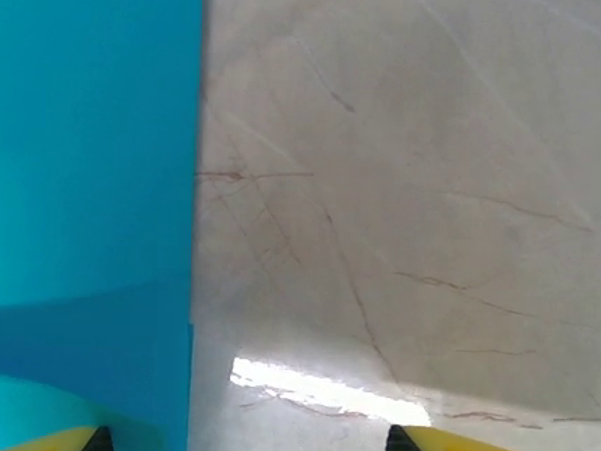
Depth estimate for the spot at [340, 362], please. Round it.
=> It's about 4 in away.
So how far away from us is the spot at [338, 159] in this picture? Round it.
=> The spot at [338, 159] sits about 4 in away.
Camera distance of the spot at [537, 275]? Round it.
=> I'd estimate 4 in.
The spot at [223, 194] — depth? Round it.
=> Around 4 in.
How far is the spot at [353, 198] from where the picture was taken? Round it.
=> Depth: 4 in.
